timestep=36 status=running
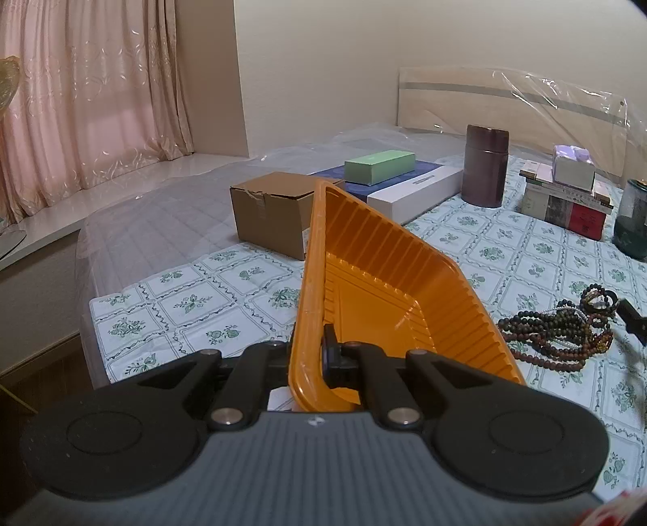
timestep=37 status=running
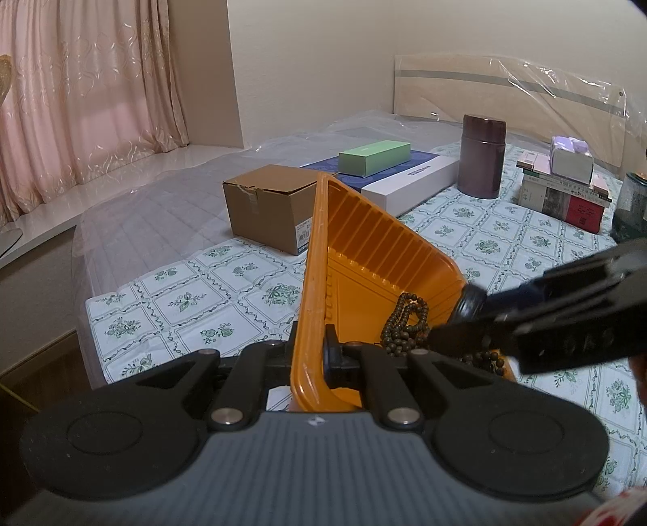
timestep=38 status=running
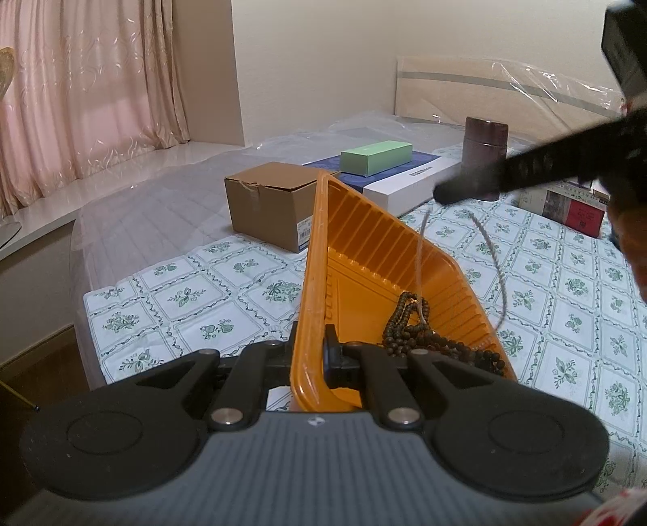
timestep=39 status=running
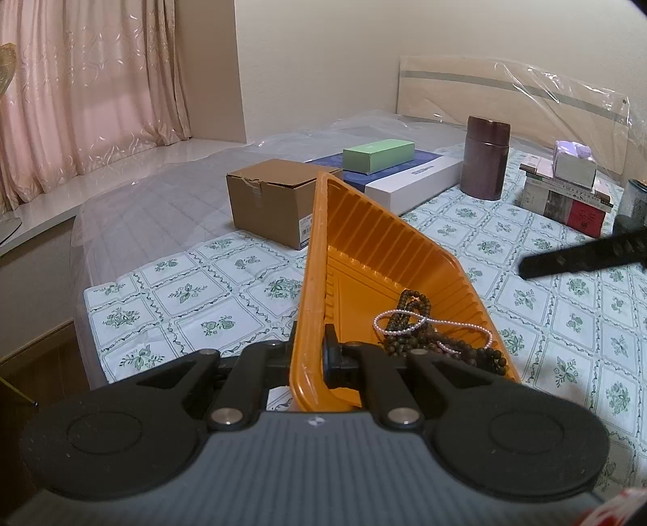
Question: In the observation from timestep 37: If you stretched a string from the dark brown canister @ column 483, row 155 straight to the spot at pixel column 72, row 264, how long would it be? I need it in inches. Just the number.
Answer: 38.0

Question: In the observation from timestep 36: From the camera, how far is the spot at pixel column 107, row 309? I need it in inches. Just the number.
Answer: 13.6

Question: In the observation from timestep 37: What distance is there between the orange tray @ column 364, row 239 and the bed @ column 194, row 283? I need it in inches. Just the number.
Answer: 9.7

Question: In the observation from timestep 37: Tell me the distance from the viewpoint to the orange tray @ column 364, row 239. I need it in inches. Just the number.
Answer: 13.1

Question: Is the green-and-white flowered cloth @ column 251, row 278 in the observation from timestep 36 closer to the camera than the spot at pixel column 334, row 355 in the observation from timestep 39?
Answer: no

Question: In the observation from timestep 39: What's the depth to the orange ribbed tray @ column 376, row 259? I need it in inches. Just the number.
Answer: 13.4

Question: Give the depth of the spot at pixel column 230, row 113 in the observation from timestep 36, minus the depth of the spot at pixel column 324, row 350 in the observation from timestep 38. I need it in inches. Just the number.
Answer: 44.6

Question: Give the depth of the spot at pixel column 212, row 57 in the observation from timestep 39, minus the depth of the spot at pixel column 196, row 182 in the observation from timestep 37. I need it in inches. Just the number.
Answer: 11.7

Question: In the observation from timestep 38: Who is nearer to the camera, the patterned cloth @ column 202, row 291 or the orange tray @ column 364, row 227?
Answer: orange tray

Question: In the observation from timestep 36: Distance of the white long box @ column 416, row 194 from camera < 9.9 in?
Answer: no

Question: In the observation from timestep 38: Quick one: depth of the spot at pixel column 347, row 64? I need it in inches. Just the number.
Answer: 56.9

